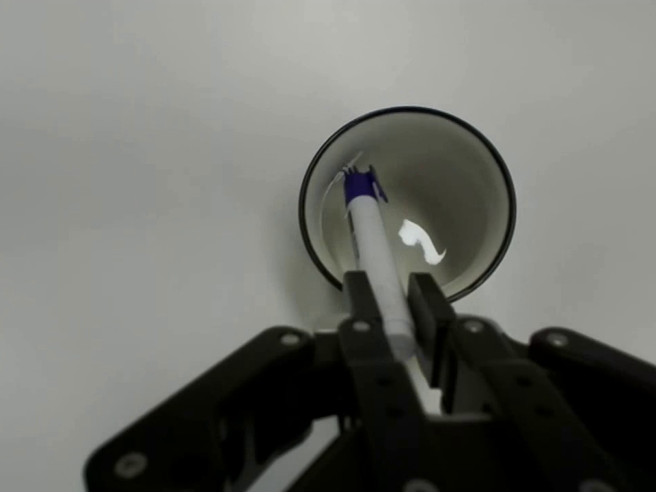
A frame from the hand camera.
Along the camera's viewing axis, the blue marker at x=373, y=235 is 8 in out.
The camera sees the point at x=126, y=358 at a depth of 12 in.
distance from the blue marker at x=373, y=235 to the point at x=520, y=233 is roughly 6 in
In this image, the depth of the point at x=520, y=233 is roughly 12 in.
From where the picture was taken, the point at x=462, y=98 is about 13 in away.
